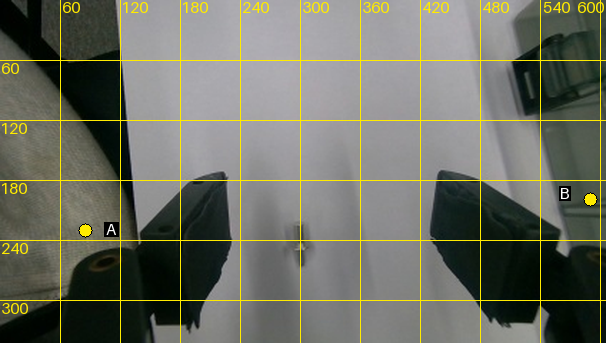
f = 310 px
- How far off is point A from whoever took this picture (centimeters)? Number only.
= 16.4
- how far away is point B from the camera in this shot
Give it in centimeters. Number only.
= 13.6
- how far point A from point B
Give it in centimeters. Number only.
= 24.5
